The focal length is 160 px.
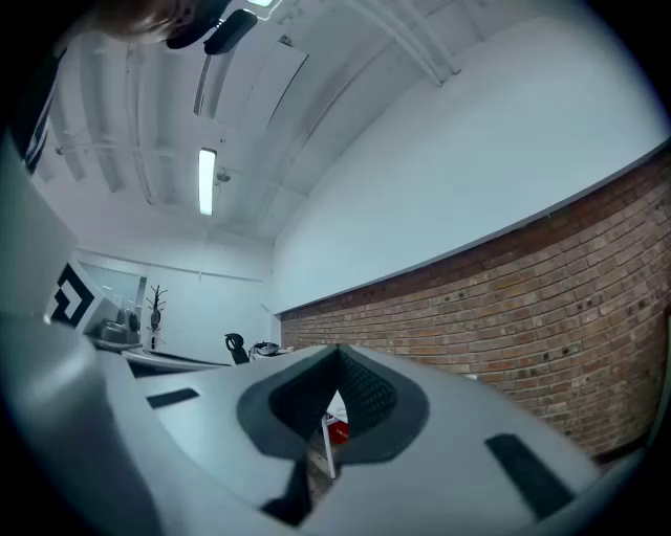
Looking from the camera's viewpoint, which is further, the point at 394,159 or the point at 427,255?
the point at 394,159

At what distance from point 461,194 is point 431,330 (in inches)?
32.35

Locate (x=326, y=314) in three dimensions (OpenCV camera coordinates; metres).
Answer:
(-0.130, 0.538, 1.782)

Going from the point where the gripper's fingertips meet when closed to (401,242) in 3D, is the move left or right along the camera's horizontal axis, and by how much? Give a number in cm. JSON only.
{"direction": "right", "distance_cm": 42.1}

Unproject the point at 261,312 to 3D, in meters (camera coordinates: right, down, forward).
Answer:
(-1.539, 0.899, 2.961)

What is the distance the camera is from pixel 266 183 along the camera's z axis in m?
2.18

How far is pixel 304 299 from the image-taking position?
194.6 cm

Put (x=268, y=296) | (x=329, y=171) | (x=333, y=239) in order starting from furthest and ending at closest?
1. (x=268, y=296)
2. (x=329, y=171)
3. (x=333, y=239)

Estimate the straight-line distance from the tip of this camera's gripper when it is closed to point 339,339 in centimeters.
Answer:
157.9

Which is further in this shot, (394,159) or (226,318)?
(226,318)

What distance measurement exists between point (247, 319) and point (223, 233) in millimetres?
1927

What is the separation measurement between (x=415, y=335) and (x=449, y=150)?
4.049 feet

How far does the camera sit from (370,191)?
1287 mm

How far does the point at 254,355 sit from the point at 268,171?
107.34 inches

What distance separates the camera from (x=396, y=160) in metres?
1.09

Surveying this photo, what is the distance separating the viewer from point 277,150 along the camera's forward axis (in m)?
1.74

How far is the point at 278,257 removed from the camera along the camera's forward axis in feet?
10.41

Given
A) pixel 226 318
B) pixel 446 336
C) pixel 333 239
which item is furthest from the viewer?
pixel 226 318

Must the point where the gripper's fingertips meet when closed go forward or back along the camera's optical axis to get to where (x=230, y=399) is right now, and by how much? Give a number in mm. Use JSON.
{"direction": "back", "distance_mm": 67}

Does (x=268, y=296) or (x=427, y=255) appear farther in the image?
(x=268, y=296)

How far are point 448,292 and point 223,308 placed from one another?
11.022 feet

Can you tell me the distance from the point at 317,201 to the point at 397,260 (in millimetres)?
1578

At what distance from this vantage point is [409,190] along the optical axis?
98.2 cm

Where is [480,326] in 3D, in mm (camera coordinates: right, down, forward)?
(760, 310, 647)

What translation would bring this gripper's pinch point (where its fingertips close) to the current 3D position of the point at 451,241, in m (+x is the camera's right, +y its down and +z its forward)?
(0.613, -0.196, 0.630)

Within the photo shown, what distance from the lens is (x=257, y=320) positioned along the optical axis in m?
2.86

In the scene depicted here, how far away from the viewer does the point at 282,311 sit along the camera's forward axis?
2.55 metres
